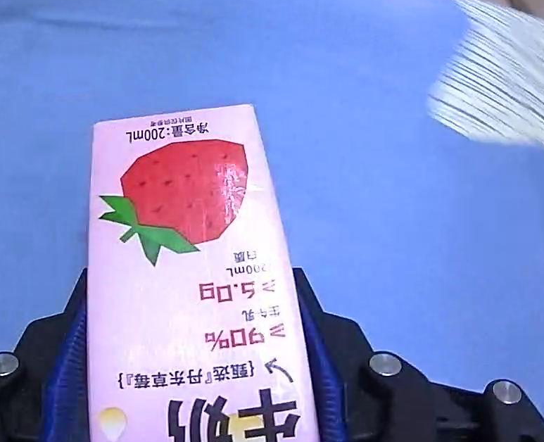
[request] Would you say point (349,153) or point (468,36) is farther from the camera?
[reply] The more distant is point (468,36).
[request] which one is more distant point (148,259) or point (540,96)
[reply] That would be point (540,96).
[request] i need the depth for point (535,43)
[reply] Point (535,43) sits about 21.0 centimeters away.
[request] Can you estimate how far point (514,344) is from point (72,182)?
[reply] My estimate is 17.3 centimeters.
[request] Report the point-to-point distance between point (148,259) and point (468,36).
[reply] Around 20.1 centimeters, point to point.
[request] depth of point (514,344)
[reply] Point (514,344) sits about 14.0 centimeters away.
